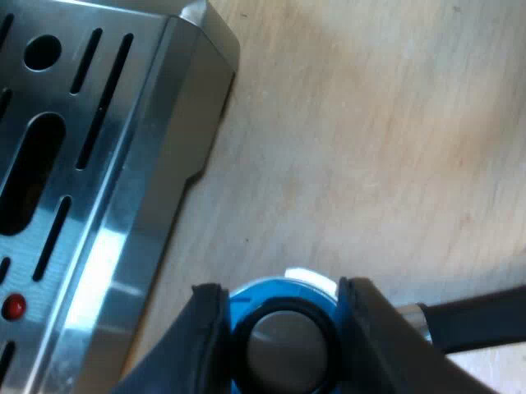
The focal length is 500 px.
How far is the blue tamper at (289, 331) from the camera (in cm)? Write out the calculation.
Real size ≈ 2.3 cm
Edge pixels: (232, 333), (334, 330)
Size in the image = sqrt((334 - 232)^2 + (333 - 330)^2) = 102 px
Depth = focal length * real size / size in the image = 500 * 2.3 / 102 = 11.3 cm
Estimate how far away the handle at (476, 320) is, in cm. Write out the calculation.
Real size ≈ 2.0 cm
Edge pixels: (473, 298), (482, 348)
Size in the image = sqrt((482 - 473)^2 + (348 - 298)^2) = 51 px
Depth = focal length * real size / size in the image = 500 * 2.0 / 51 = 19.6 cm
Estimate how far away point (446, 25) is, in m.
0.272
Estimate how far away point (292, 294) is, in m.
0.155
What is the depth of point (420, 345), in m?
0.085
